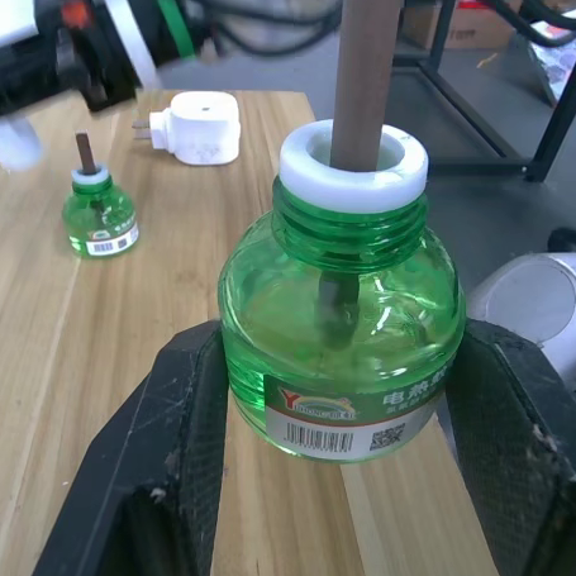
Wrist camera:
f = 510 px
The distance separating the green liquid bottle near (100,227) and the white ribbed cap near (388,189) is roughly 26.4 centimeters.
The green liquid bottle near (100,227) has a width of 4.1 centimeters.
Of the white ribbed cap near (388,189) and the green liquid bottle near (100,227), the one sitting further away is the green liquid bottle.
